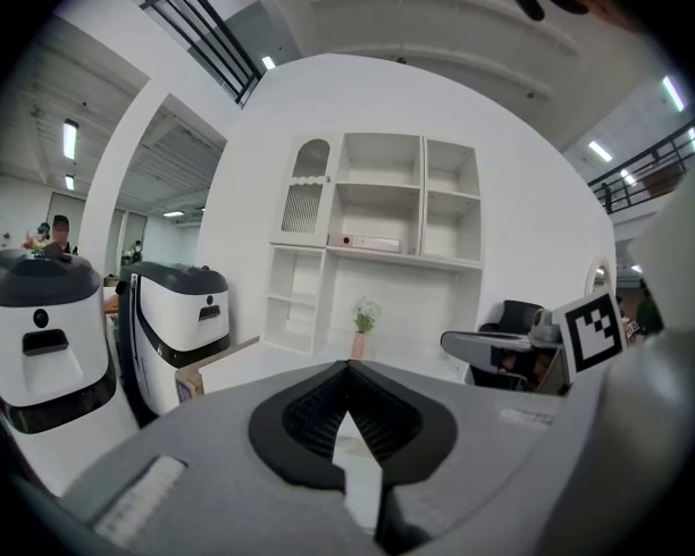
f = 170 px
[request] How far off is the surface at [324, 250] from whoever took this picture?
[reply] ~0.762 m
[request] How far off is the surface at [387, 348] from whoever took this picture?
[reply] ~0.941 m
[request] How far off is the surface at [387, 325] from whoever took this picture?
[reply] ~0.948 m
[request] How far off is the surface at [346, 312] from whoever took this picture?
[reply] ~0.997 m
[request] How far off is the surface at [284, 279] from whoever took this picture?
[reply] ~0.959 m
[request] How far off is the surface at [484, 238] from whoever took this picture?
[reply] ~0.644 m
